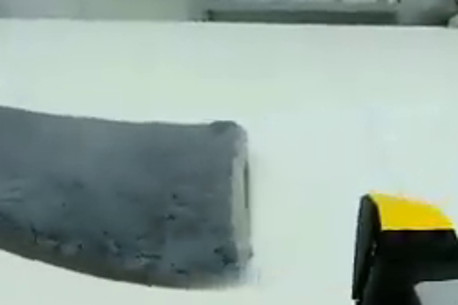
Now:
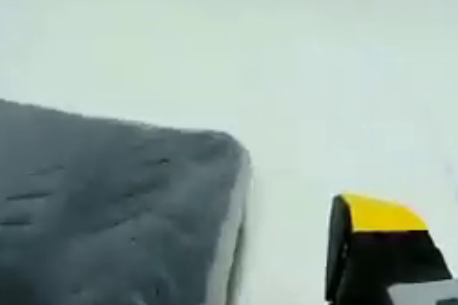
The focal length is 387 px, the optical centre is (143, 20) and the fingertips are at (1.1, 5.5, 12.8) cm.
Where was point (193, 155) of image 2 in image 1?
[205, 146]
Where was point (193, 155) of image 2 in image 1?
[205, 146]
